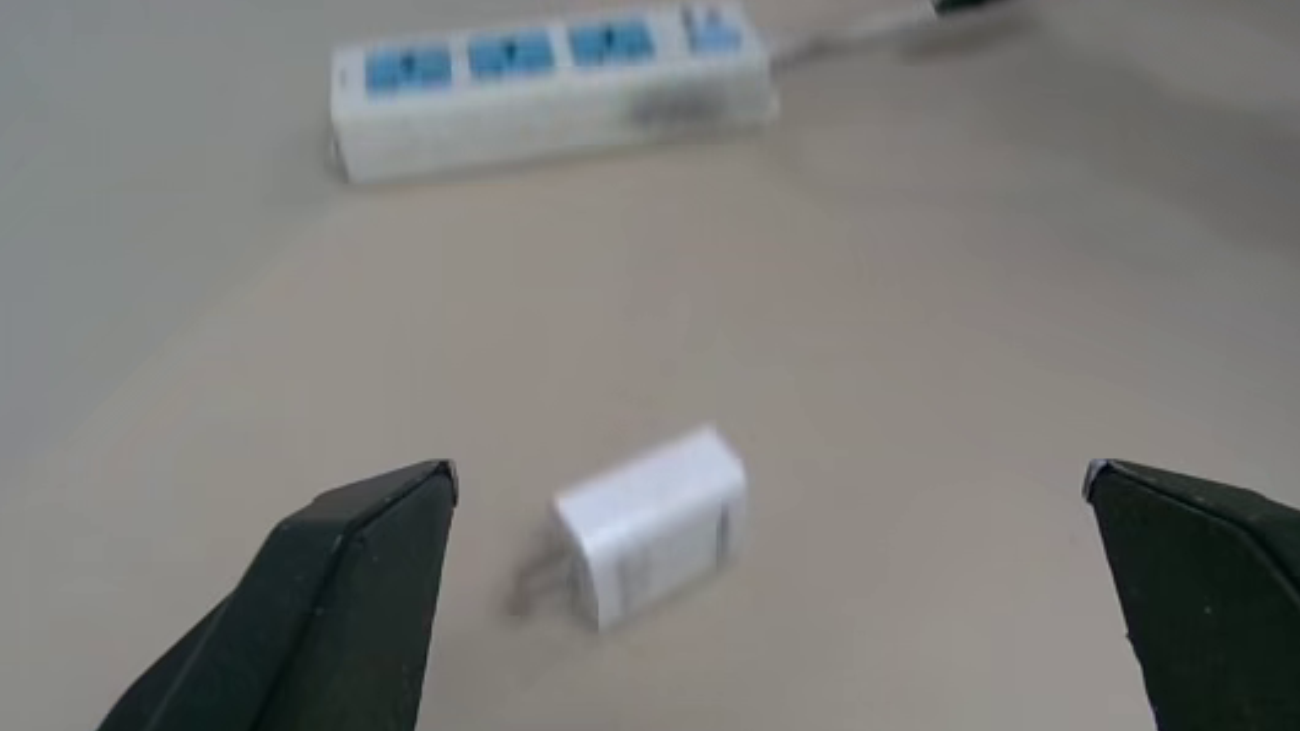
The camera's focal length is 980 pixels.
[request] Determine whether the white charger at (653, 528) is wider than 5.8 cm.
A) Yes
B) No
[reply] B
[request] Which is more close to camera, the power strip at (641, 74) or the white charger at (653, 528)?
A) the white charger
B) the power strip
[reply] A
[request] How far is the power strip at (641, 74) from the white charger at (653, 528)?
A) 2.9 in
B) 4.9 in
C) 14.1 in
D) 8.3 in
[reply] D
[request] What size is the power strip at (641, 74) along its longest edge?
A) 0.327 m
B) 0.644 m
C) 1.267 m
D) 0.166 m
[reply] D
